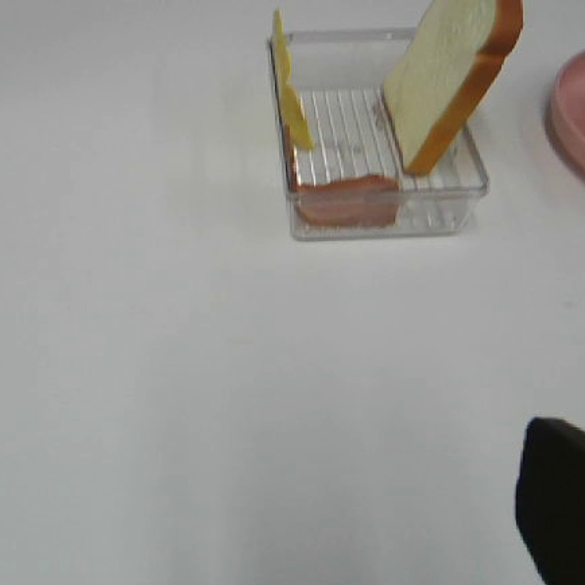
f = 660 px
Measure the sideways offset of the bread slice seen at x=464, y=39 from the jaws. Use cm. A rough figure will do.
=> Right: 15 centimeters
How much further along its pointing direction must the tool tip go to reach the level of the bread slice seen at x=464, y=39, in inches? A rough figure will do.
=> 15 inches
